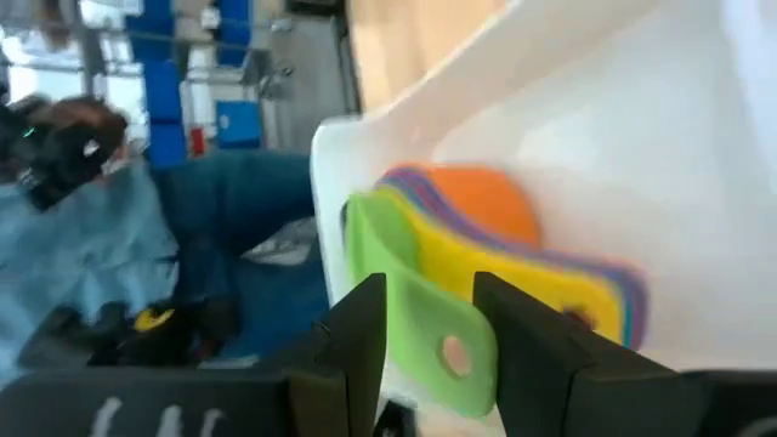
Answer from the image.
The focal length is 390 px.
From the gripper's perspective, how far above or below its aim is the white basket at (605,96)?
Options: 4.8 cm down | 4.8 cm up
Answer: 4.8 cm up
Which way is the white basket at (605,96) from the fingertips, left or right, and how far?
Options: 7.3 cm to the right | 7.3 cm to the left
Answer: 7.3 cm to the right
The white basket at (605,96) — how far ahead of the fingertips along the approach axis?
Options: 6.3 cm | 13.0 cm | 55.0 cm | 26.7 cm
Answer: 6.3 cm
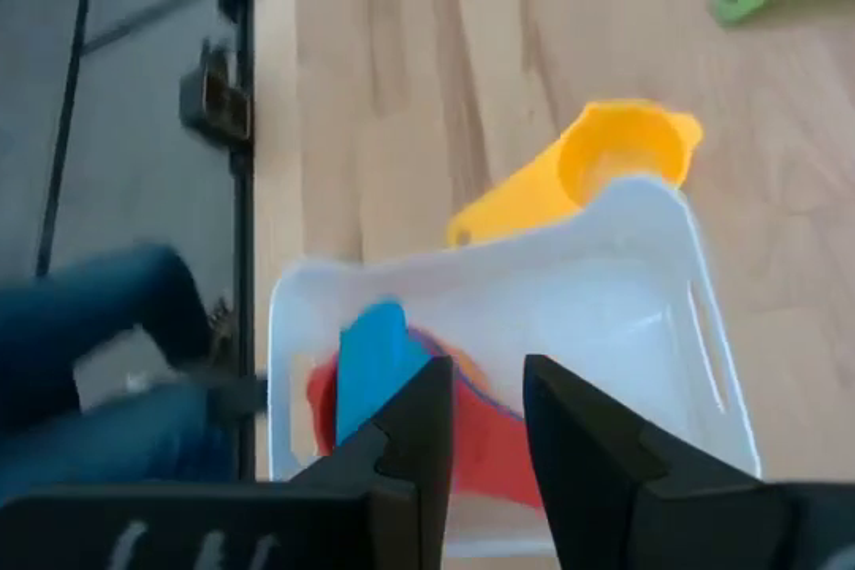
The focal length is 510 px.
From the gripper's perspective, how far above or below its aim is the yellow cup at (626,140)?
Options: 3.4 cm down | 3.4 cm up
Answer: 3.4 cm up
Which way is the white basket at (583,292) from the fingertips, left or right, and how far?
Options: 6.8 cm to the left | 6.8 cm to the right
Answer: 6.8 cm to the right
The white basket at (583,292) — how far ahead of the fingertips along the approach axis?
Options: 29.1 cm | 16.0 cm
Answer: 16.0 cm
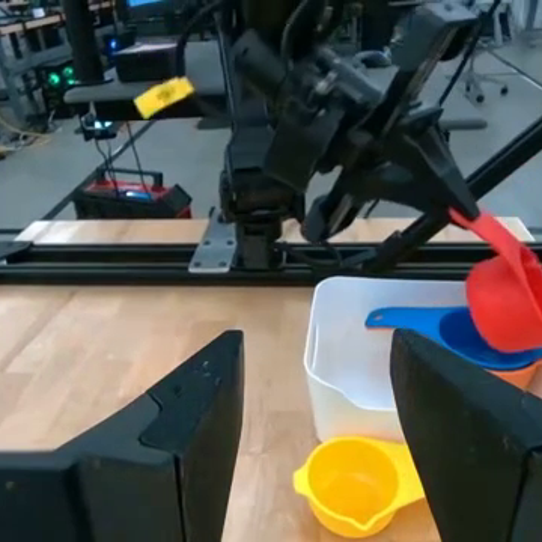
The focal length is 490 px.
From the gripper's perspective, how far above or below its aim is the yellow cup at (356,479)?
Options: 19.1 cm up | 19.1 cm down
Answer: 19.1 cm down
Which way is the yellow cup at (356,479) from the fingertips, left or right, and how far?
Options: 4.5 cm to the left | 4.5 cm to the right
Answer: 4.5 cm to the right
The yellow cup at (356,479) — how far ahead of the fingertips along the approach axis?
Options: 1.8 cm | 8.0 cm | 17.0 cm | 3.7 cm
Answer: 17.0 cm
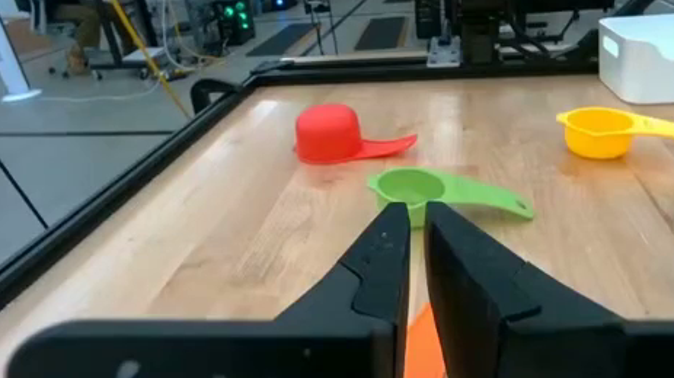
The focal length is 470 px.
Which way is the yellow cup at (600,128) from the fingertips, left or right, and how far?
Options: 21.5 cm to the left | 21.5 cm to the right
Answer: 21.5 cm to the right
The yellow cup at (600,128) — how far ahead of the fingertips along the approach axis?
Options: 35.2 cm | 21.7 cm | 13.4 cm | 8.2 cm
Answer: 35.2 cm
